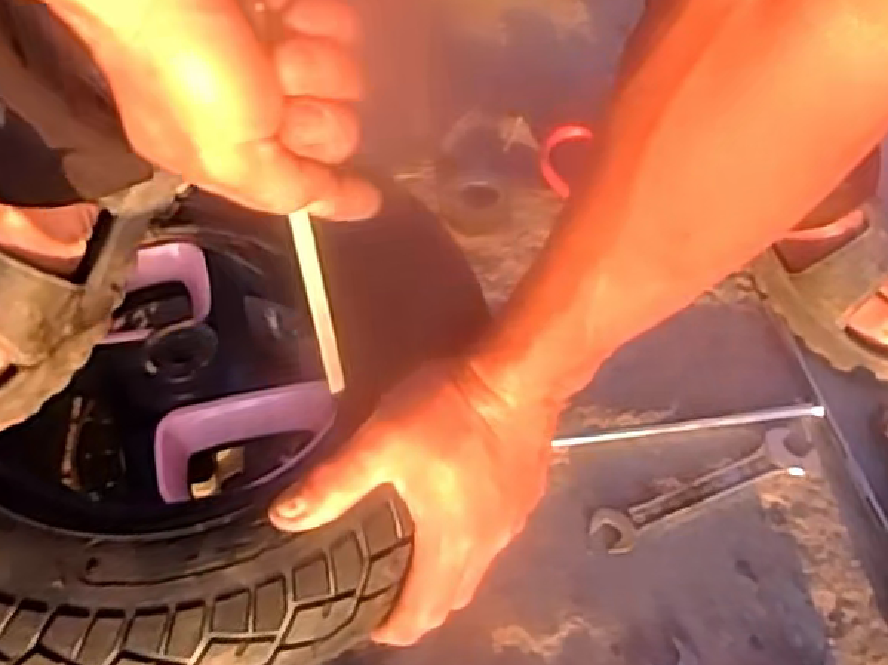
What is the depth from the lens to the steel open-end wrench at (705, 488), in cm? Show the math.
Edge pixels: (587, 538), (811, 442)
Actual size across the line of sight ≈ 15.0 cm
Size in pixels = sqrt((811 - 587)^2 + (538 - 442)^2) = 244 px
Focal length ≈ 970 px
Depth = focal length * actual size / size in pixels = 970 * 15.0 / 244 = 59.6 cm
